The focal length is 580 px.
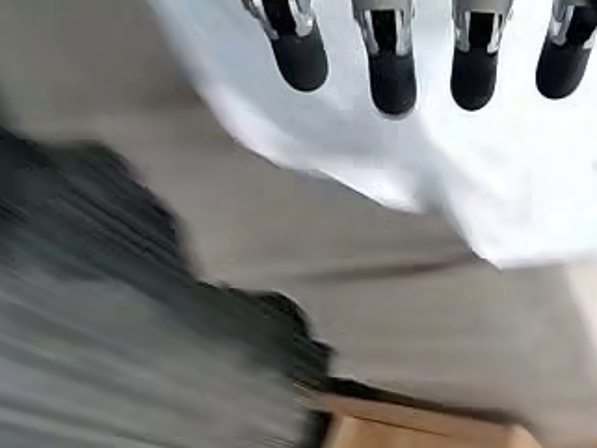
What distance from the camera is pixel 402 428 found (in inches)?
34.18

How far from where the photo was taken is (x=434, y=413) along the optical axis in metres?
0.85

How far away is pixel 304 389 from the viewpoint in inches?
38.27

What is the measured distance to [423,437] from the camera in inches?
33.26

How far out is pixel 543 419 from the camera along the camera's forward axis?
0.70 meters
